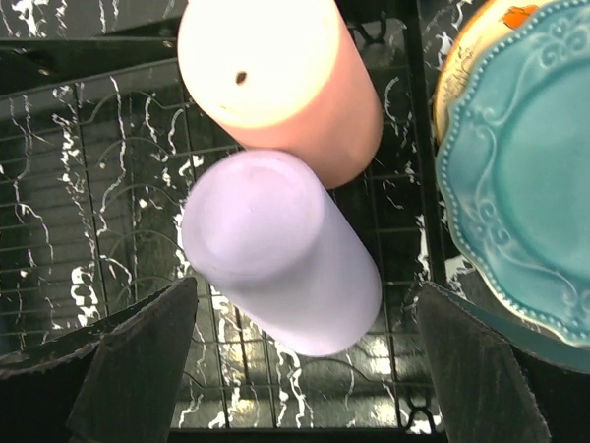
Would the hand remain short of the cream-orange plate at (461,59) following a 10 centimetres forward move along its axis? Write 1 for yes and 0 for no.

1

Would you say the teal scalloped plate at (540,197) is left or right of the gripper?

Right

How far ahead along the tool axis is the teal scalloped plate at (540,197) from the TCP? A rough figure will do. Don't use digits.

Nine centimetres

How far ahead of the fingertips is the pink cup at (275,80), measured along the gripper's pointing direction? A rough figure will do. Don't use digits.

Five centimetres

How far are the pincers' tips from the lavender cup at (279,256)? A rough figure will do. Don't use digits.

Two centimetres

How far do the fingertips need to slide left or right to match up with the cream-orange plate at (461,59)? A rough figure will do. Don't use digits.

Right ten centimetres

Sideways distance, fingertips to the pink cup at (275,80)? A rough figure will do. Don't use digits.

Left one centimetre

